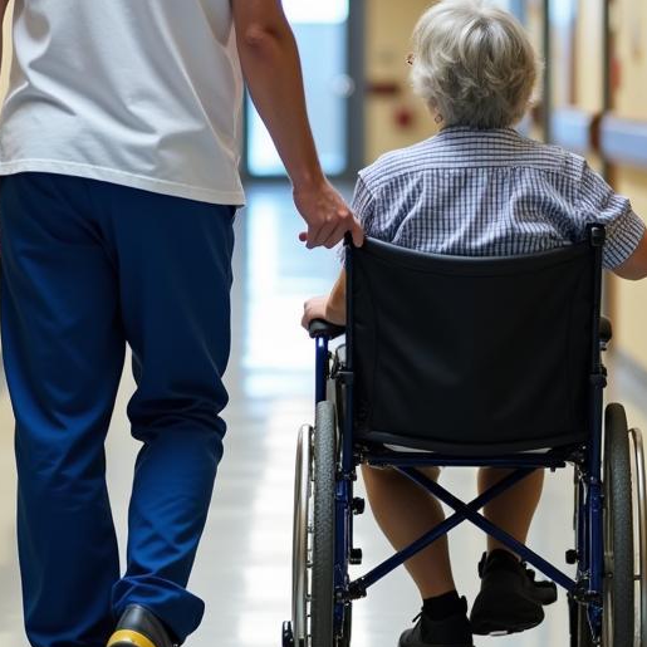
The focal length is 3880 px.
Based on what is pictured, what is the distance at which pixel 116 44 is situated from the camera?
5947 millimetres

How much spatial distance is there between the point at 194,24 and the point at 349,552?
0.85 meters

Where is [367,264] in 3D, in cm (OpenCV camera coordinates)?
(7, -9, 587)

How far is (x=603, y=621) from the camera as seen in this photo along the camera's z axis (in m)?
6.08

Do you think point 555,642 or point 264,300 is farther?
point 264,300

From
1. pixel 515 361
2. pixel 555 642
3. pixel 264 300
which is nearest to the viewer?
pixel 515 361

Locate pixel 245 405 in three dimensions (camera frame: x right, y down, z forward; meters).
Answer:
(-0.27, 0.29, 13.71)

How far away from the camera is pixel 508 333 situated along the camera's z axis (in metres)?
5.87

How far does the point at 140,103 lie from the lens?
5.92 metres

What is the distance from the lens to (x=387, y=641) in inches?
298

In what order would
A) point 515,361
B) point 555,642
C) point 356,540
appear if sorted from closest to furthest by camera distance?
point 515,361 < point 555,642 < point 356,540

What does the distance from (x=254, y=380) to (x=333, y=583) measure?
29.7 ft

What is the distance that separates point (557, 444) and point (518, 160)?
1.55 feet

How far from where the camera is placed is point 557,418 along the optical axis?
595 centimetres

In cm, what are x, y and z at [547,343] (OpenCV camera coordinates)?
(34, 3, 590)

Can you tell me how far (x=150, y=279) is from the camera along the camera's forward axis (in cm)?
603

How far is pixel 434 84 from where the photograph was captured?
619cm

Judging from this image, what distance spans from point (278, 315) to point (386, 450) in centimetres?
1308

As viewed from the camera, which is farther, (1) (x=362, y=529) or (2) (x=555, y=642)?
(1) (x=362, y=529)

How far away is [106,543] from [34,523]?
12 centimetres

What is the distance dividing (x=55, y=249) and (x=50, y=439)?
0.30 meters

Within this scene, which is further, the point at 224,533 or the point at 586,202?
the point at 224,533

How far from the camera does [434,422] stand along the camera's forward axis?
5910 mm
